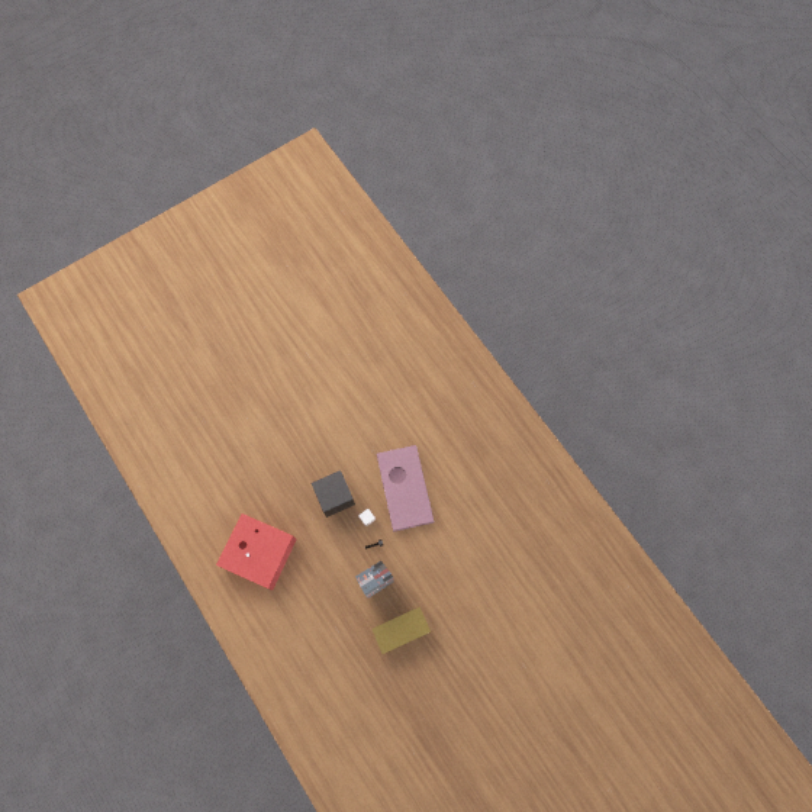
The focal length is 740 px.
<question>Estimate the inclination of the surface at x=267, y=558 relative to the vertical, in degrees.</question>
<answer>90</answer>
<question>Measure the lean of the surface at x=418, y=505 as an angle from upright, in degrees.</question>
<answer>90</answer>
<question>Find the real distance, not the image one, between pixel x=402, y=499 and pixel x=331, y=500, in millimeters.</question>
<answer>112</answer>
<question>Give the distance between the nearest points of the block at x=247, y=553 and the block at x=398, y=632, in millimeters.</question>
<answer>162</answer>
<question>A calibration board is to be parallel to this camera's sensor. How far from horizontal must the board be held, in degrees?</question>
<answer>18</answer>
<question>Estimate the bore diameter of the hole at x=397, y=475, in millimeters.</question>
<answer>27</answer>
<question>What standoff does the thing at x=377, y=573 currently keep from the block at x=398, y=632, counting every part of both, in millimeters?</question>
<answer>44</answer>
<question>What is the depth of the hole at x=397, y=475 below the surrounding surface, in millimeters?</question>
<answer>10</answer>
